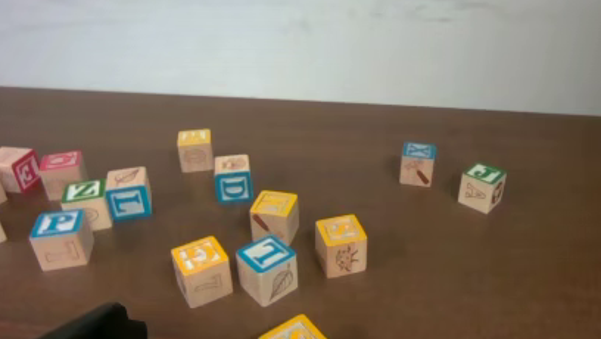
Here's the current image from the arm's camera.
The spot at (9, 327) sits 332 millimetres from the camera.
The spot at (589, 16) sits 525 millimetres from the camera.
The spot at (33, 165) sits 476 millimetres from the camera.
The spot at (149, 80) sits 664 millimetres from the camera.
The spot at (143, 22) sits 623 millimetres from the camera.
